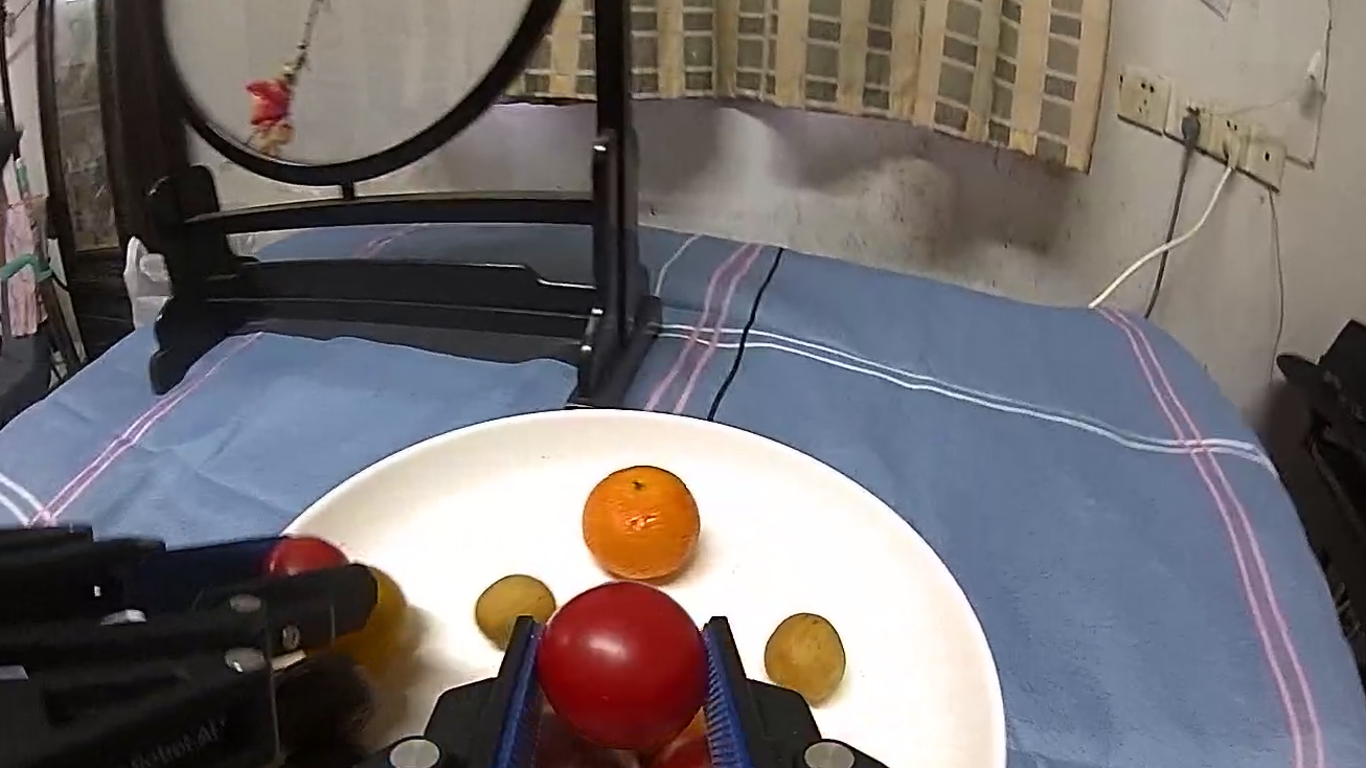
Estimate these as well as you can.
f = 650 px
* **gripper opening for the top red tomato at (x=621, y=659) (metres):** 0.03
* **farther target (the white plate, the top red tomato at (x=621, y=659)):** white plate
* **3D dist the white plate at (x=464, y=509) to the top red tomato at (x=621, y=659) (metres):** 0.17
